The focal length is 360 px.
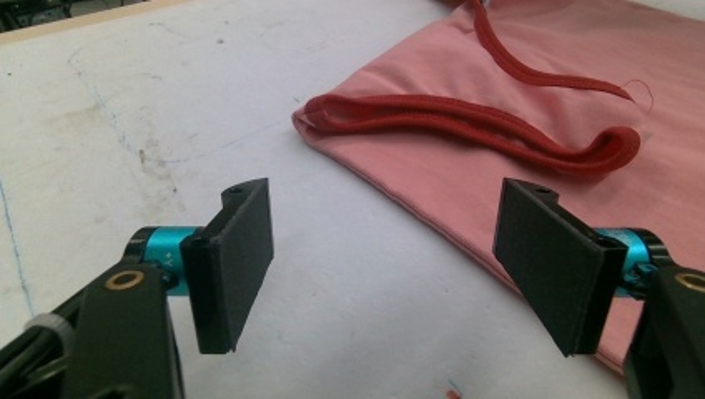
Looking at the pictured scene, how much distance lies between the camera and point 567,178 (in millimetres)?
166

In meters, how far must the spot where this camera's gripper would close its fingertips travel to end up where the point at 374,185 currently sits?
0.054

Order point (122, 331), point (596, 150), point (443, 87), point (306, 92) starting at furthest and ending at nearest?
point (306, 92), point (443, 87), point (596, 150), point (122, 331)

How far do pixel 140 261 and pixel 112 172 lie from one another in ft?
0.401

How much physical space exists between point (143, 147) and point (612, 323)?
211 millimetres

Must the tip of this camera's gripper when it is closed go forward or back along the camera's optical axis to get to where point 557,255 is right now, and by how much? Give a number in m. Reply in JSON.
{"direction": "back", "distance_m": 0.033}

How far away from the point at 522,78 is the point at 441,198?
9.7 cm

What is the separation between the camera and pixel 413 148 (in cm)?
17.9

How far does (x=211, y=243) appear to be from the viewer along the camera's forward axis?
0.068 meters

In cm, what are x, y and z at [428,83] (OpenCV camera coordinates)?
(4.0, -6.2, 19.2)

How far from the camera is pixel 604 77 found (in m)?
0.230

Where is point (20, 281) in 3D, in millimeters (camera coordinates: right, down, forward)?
(-123, 30, 133)

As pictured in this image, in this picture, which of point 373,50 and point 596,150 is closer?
point 596,150

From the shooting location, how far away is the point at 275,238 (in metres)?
0.146

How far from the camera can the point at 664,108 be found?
8.05 inches

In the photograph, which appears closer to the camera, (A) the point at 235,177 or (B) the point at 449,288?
(B) the point at 449,288

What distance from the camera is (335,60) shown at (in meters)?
0.247

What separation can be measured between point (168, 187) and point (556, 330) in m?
0.160

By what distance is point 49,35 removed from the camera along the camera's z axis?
27.2 cm

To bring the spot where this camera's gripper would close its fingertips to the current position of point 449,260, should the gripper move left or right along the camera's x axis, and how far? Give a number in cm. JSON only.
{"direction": "right", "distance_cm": 2.8}

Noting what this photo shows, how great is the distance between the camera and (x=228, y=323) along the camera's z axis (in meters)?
0.073

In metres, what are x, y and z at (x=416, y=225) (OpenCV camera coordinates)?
(0.027, 0.011, 0.151)

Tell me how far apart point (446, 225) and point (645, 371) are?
0.085m

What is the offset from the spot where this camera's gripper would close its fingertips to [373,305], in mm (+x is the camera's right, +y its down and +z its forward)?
(-3, 35, 16)

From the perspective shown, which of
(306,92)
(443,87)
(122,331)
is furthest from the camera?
(306,92)

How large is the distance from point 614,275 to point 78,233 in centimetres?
18.1

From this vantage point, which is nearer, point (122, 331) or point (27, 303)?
point (122, 331)
